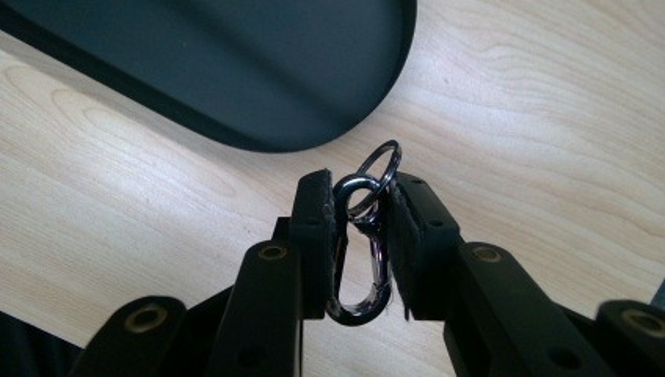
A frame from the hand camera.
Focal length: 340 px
The distance from the camera to the silver carabiner at pixel [361, 259] comes out to 22 cm.
The spot at pixel [77, 244] appears at a camera distance of 21 cm.
The range from the camera to the spot at pixel [258, 206] is 21 cm.
From where the picture was taken, the spot at pixel [126, 126] is about 21 cm away.
From the viewpoint of this photo, the spot at pixel [392, 113] is 21 cm away.
